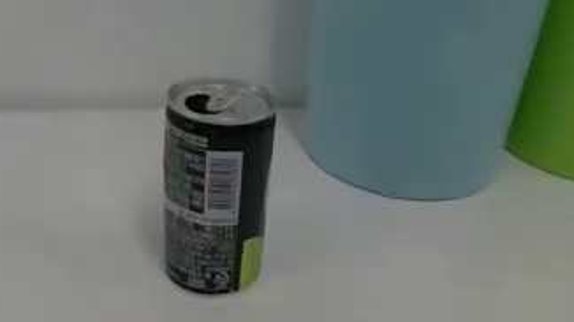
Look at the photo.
[INFO] estimated width of the can @ (219, 185) (inches): 2.0
[INFO] the can @ (219, 185) maximum length (inches): 4.4
